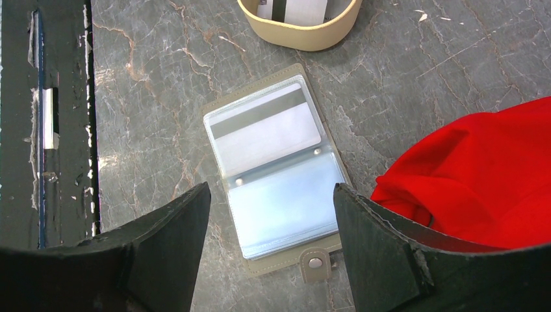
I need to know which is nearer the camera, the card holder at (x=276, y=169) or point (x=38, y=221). the card holder at (x=276, y=169)
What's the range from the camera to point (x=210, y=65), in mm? 274 mm
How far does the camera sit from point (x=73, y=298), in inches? 2.1 in
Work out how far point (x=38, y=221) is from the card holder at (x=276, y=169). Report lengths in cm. 25.3 cm
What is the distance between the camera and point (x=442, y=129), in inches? 7.3 in
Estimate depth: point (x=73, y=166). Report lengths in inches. 11.4 in
